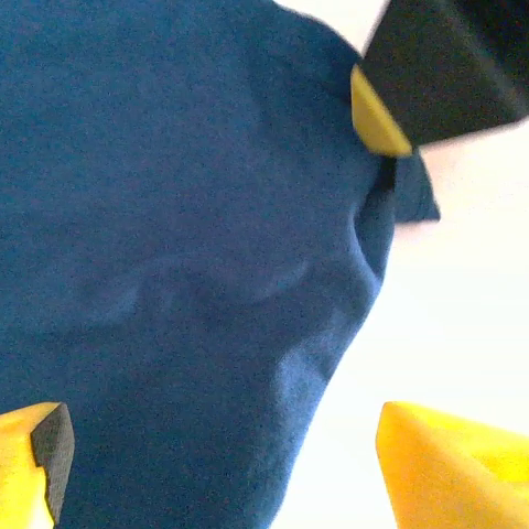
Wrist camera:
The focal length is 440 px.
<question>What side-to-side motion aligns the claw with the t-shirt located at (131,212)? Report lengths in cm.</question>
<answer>4 centimetres left</answer>
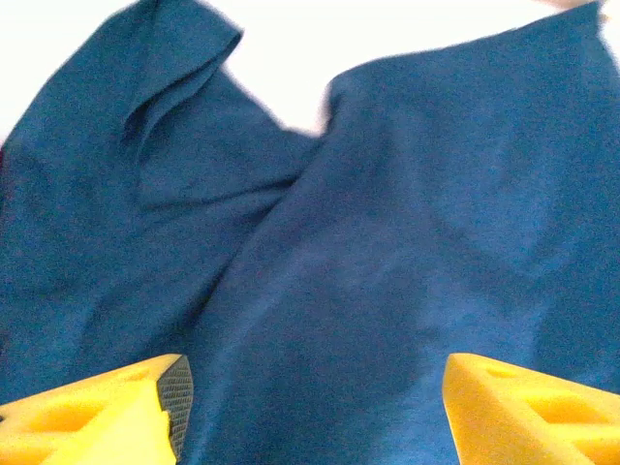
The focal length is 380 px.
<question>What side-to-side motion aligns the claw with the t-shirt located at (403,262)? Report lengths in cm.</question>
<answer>6 centimetres right</answer>
